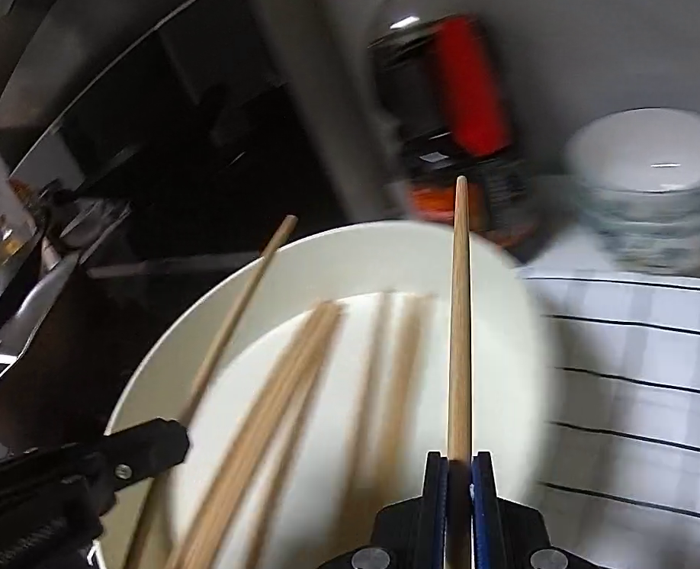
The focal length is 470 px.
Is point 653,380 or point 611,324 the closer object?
point 653,380

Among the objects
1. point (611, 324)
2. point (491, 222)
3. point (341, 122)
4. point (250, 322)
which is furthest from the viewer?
point (341, 122)

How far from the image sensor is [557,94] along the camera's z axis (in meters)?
0.344

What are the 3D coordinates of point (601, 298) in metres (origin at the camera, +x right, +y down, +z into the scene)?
(0.167, 0.006, 0.284)

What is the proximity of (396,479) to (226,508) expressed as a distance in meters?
0.115

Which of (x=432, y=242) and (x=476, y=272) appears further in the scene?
(x=432, y=242)

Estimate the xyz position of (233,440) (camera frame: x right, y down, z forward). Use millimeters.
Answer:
(-86, 105, 313)

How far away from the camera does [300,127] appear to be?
1.303 feet

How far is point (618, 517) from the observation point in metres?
0.186

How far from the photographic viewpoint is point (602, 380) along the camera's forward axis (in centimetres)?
25.1

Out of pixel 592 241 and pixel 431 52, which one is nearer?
pixel 431 52

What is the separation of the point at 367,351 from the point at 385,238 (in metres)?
0.080

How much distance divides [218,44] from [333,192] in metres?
0.181

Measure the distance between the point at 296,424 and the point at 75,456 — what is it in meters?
0.167

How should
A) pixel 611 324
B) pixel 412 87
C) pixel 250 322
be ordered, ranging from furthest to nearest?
pixel 250 322, pixel 412 87, pixel 611 324

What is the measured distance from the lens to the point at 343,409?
29.0 cm

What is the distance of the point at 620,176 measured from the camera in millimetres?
265

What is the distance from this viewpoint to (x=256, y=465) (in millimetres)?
282

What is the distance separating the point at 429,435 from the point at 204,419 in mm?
186

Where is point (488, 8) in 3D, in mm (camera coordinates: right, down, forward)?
(96, -231, 326)

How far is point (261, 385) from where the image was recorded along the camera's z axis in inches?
13.54

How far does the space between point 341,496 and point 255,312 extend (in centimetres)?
18.0

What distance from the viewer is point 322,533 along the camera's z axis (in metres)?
0.229
